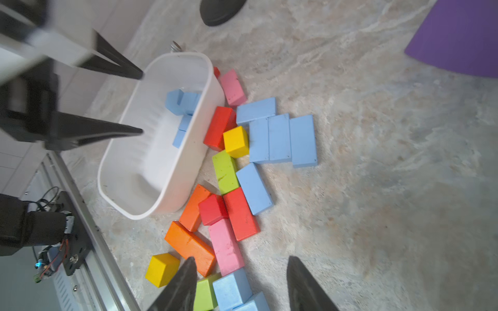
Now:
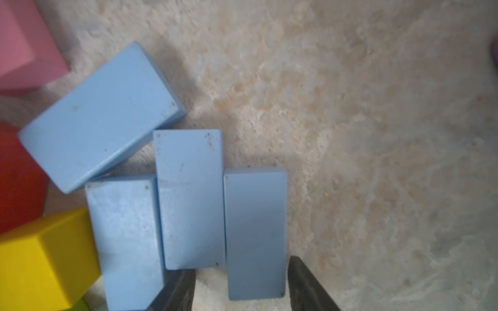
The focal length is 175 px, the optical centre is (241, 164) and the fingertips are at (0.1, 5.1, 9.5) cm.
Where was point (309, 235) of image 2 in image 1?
[330, 137]
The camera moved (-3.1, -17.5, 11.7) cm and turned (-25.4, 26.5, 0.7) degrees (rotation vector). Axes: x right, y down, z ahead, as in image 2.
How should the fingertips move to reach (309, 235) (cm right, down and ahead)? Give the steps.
Same point in image 1: (330, 137)
Lens distortion: small
With the camera's turn undone = (330, 137) rotated by (25.4, -26.5, -0.7) degrees = (247, 53)
Parallax in y = 53 − 235 = -182 px
Pixels from centre = 53 − 164 = -111 px
Depth = (focal length × move down − pixels from centre × move ahead) / parallax = (175 × (-17.5) − (-111) × 11.7) / (-182) = (-3062.5 − (-1298.7)) / (-182) = -1763.8 / (-182) = 9.7 cm
Right of the camera ≈ 3.7 cm
Down from the camera ≈ 3.6 cm
Offset = (right, down, depth) − fingertips = (3.7, 3.6, 9.7) − (0.1, 5.1, 9.5) = (3.6, -1.5, 0.2) cm
Between the fingers? maybe
